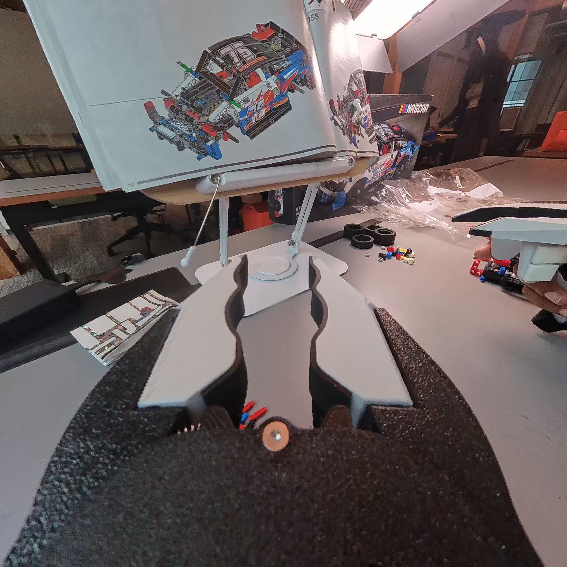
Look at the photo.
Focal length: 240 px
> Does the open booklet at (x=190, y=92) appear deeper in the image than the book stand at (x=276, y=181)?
no
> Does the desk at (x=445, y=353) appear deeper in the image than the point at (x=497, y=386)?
yes
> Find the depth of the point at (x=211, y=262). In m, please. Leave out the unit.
0.431
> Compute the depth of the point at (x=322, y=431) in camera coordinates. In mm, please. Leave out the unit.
53
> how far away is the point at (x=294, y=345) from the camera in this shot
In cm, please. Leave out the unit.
26.6
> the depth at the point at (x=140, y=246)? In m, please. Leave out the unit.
2.202
